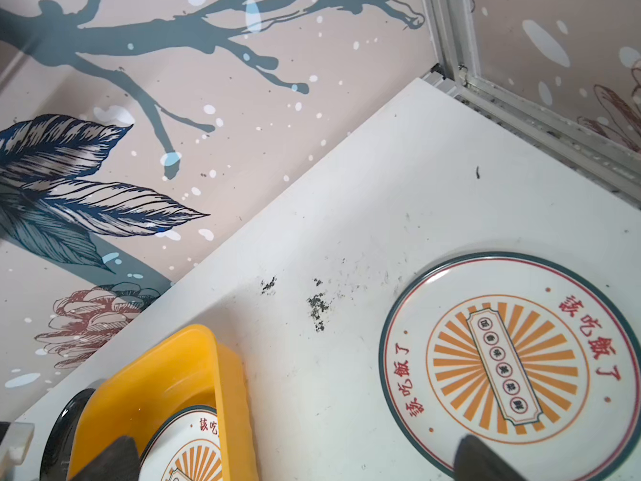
the top plate at (510, 358) left/right from fingers: 17.6 cm to the right.
forward reach from the fingertips to the top plate at (510, 358): 14.6 cm.
